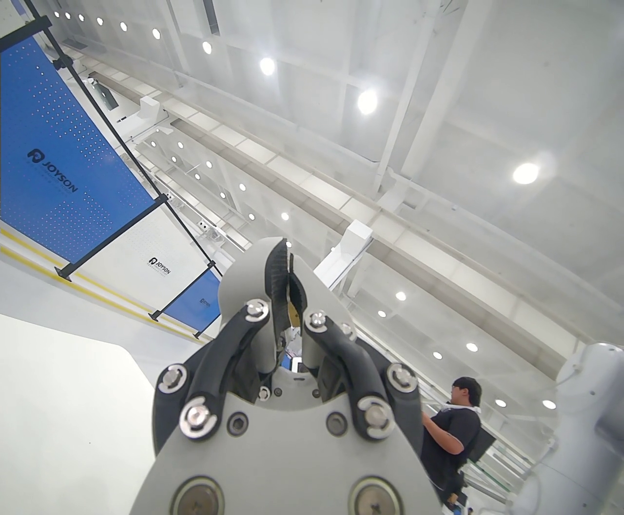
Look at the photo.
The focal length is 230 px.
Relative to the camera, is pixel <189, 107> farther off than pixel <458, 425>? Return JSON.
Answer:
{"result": true}
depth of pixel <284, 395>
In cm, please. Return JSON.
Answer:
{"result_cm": 11.5}
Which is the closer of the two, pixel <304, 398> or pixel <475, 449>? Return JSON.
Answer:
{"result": "pixel <304, 398>"}
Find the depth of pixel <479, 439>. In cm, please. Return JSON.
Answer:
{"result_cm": 115.8}
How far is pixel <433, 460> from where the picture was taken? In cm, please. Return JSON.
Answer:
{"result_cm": 115.1}
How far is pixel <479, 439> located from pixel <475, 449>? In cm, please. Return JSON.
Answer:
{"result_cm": 6.1}
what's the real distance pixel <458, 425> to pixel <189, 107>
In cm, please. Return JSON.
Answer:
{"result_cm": 850.8}
